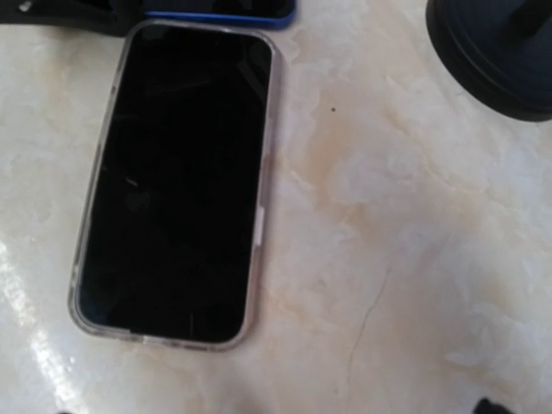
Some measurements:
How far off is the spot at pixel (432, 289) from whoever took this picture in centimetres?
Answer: 19.8 centimetres
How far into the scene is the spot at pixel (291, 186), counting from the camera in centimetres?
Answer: 20.3 centimetres
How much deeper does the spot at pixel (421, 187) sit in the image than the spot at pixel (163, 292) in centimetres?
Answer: 3.8 centimetres
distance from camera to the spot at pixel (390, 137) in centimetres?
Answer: 21.8 centimetres
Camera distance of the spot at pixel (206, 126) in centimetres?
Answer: 19.6 centimetres
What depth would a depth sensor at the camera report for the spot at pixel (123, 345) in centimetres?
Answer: 17.2 centimetres
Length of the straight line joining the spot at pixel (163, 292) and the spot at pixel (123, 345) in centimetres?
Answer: 2.8 centimetres
